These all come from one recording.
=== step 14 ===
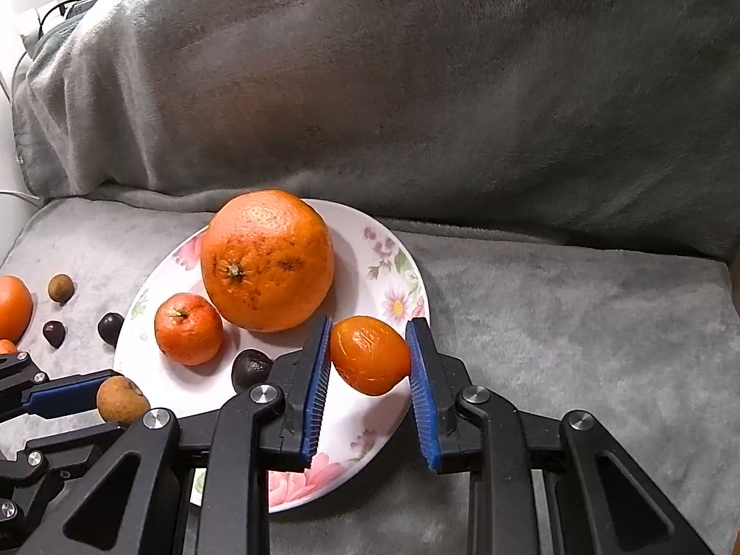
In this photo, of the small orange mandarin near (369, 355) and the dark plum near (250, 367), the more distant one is the dark plum.
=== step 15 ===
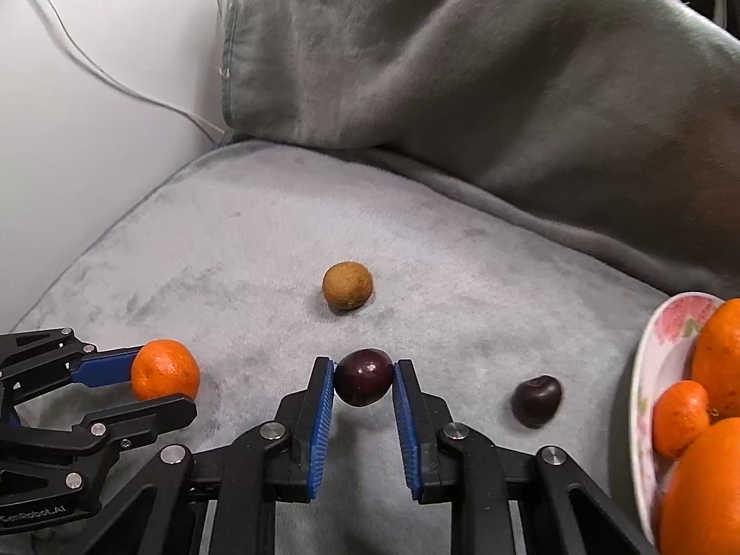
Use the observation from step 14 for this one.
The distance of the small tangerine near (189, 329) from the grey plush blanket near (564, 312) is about 19.6 centimeters.
